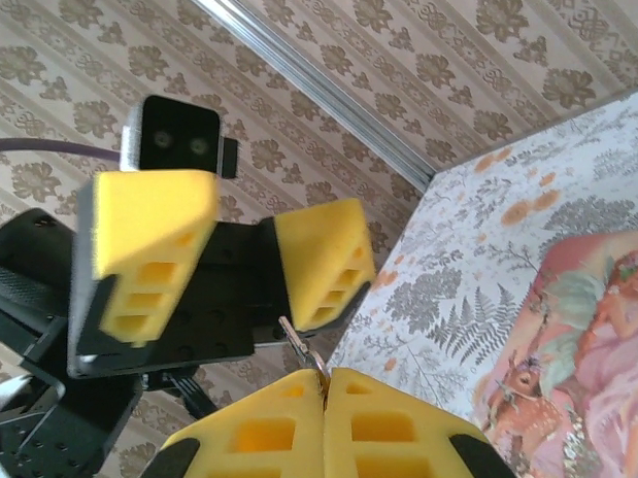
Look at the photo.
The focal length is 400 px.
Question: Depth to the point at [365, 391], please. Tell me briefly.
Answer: Approximately 7.9 centimeters.

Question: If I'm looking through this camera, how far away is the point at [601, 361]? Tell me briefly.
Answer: 21.2 centimeters from the camera.

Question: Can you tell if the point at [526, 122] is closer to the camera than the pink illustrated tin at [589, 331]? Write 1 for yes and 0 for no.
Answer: 0

